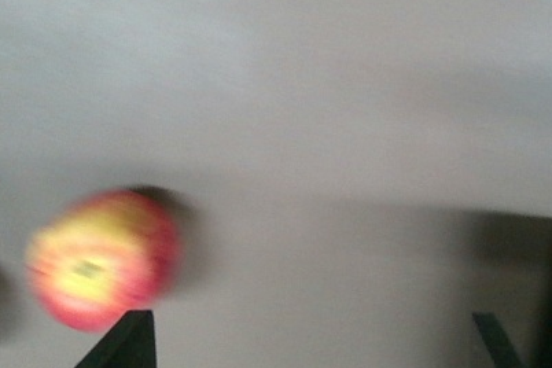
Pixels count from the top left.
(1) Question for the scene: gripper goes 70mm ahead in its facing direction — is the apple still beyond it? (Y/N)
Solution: Y
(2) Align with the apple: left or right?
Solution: left
